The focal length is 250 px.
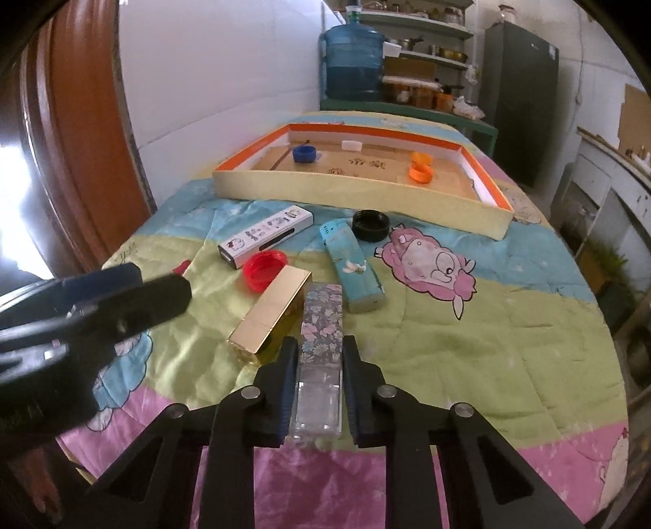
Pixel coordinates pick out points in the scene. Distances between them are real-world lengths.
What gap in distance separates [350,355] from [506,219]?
193 mm

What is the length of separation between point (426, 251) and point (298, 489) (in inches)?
6.83

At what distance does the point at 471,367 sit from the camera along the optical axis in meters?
0.114

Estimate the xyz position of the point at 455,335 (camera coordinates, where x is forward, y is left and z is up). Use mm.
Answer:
(129, -79, -33)

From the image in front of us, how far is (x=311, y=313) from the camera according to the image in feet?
0.402

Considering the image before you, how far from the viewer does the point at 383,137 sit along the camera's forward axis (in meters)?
0.353

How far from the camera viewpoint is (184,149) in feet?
0.912

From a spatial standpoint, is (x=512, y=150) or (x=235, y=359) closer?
(x=235, y=359)

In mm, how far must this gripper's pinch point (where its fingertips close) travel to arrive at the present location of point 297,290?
34

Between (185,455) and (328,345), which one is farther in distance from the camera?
(328,345)

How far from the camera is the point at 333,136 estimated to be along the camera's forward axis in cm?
37.3

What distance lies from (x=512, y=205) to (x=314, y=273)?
0.286 m

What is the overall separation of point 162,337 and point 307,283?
0.098 metres

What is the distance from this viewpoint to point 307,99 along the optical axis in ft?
2.407

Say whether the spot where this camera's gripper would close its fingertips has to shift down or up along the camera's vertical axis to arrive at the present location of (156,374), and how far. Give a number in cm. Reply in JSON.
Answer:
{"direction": "down", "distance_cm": 1.9}

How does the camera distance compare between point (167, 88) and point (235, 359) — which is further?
point (167, 88)

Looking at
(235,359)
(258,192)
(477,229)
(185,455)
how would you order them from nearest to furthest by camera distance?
(185,455)
(235,359)
(477,229)
(258,192)

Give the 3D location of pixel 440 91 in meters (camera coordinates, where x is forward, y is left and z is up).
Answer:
(0.795, -0.538, 0.836)

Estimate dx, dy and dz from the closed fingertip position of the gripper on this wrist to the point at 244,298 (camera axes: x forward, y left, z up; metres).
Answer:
(0.024, 0.049, 0.024)

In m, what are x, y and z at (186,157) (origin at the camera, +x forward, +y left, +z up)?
(0.289, 0.189, 0.171)

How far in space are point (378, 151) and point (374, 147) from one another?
0.027 metres

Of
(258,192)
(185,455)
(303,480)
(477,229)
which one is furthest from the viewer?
(258,192)

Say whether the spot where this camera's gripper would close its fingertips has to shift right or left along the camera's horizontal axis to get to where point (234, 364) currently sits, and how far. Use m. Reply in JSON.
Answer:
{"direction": "left", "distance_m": 0.047}

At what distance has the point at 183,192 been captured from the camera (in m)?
0.271

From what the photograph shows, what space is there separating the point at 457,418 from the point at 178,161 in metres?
0.378

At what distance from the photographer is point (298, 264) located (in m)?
0.174

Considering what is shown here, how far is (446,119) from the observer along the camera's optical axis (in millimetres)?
815
